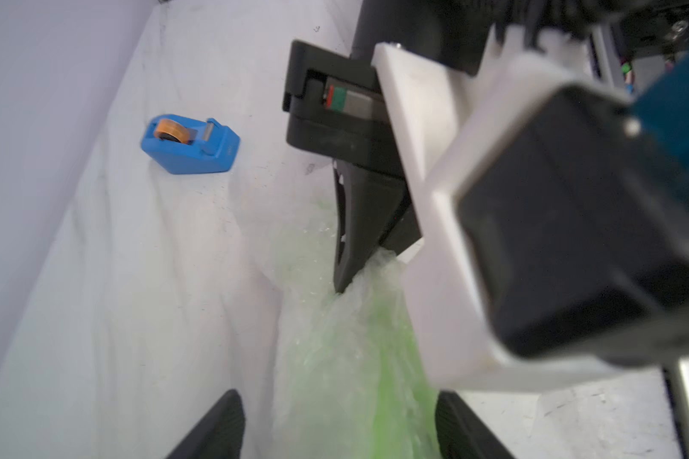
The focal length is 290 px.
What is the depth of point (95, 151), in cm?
49.5
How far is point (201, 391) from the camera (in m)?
0.28
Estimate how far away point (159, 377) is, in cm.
30.3
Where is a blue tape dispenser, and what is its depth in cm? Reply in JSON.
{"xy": [192, 146], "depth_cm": 35.8}
